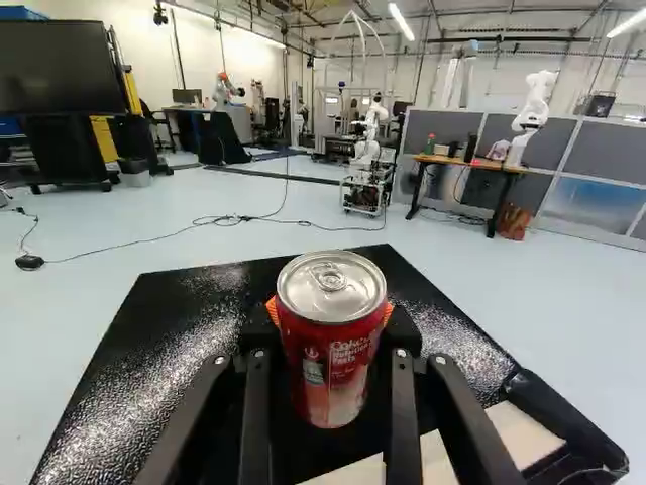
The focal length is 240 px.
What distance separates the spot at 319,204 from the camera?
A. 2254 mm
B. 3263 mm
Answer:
B
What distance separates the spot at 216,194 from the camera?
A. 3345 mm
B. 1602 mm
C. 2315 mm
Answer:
A
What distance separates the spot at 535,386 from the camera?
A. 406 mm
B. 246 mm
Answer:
B
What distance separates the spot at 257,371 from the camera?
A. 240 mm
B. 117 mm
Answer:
B
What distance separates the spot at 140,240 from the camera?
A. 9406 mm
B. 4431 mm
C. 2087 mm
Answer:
C
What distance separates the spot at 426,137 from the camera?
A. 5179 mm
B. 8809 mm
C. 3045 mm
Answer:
C
